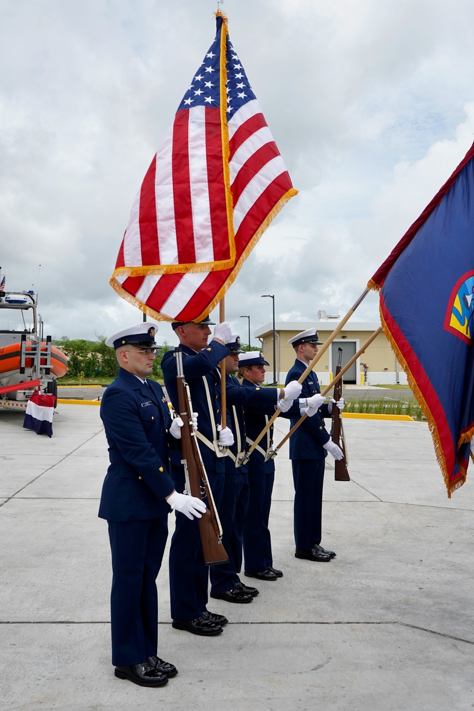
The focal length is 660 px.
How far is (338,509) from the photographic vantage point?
7.31 metres

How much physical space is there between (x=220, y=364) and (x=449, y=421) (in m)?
1.43

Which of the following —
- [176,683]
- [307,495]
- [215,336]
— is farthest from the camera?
[307,495]

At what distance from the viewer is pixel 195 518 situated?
3828mm

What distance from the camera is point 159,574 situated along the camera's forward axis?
5.13m

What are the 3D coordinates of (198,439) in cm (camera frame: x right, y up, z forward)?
(-23, -50, 405)

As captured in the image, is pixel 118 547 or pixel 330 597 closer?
pixel 118 547

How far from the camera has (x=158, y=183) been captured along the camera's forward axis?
4.27 m

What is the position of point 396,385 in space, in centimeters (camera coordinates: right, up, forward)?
(913, -169, 3771)

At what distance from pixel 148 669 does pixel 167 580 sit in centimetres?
165

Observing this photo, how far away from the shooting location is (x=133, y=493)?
132 inches

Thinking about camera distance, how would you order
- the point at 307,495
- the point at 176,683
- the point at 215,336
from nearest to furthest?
the point at 176,683
the point at 215,336
the point at 307,495

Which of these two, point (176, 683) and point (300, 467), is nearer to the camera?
point (176, 683)

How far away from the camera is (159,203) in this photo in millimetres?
4217

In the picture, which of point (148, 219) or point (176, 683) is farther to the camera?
point (148, 219)

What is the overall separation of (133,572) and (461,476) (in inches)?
77.7

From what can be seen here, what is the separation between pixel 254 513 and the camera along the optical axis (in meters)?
4.96

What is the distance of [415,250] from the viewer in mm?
4049

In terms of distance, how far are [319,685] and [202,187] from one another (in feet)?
9.48

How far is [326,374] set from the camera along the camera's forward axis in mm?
36894

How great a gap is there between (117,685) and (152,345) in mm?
1662

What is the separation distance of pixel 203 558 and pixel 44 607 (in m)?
1.19

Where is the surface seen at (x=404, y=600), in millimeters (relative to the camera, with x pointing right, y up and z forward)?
(1140, -1657, 4564)
